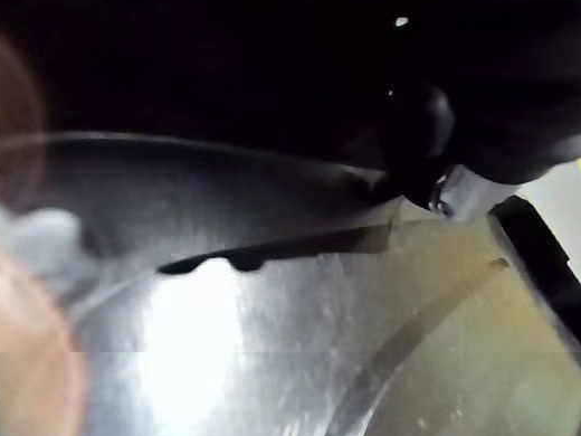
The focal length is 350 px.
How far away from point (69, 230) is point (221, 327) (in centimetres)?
3.3

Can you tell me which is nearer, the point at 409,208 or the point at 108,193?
the point at 108,193

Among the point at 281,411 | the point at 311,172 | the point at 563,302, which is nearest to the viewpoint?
the point at 281,411

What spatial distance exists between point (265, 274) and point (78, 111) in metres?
0.05

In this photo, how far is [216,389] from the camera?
65 mm

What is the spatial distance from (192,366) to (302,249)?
0.113 feet

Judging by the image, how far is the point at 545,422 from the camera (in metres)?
0.09

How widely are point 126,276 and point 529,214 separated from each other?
0.13m

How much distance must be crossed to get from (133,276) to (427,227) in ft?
0.26

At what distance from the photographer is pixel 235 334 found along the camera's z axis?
7.1 centimetres

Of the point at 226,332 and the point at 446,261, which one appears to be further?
the point at 446,261

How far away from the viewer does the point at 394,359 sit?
0.08 metres

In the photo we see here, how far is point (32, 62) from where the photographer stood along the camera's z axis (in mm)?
70

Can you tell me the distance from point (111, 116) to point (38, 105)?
12 mm

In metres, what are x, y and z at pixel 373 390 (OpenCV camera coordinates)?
(0.019, 0.039, 0.076)

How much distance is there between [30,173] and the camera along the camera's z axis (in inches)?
2.72

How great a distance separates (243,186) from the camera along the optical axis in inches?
3.24

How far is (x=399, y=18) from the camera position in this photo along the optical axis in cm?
5.0

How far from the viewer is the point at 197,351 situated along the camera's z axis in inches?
2.63

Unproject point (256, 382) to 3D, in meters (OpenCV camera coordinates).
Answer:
(-0.007, 0.033, 0.068)

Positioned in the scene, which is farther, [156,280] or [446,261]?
[446,261]

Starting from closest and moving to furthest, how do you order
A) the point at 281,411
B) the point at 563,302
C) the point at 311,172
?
the point at 281,411
the point at 311,172
the point at 563,302

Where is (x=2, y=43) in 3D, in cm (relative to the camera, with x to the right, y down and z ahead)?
(-5.1, -3.1, 6.8)
